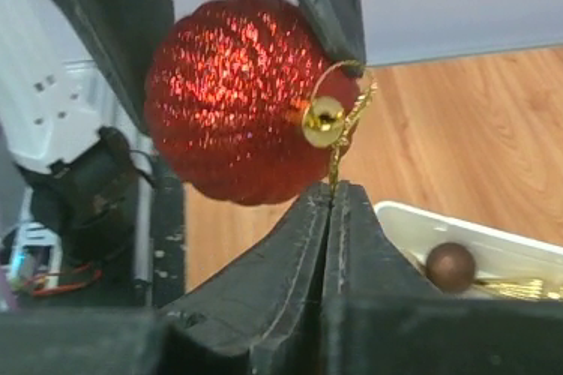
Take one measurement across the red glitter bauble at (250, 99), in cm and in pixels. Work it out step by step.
True size ≈ 4.7 cm
Opposite edges: (170, 164), (319, 45)
Size in the image = √((319 - 170)² + (164 - 45)²) = 191 px
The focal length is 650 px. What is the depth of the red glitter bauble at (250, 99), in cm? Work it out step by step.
Distance from the camera = focal length × true size / size in the image = 650 × 4.7 / 191 = 16.0 cm
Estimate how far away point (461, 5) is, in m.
0.907
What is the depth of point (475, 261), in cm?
58.5
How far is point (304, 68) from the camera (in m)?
0.153
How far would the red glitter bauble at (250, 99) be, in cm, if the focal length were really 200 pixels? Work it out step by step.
Distance from the camera = focal length × true size / size in the image = 200 × 4.7 / 191 = 4.9 cm
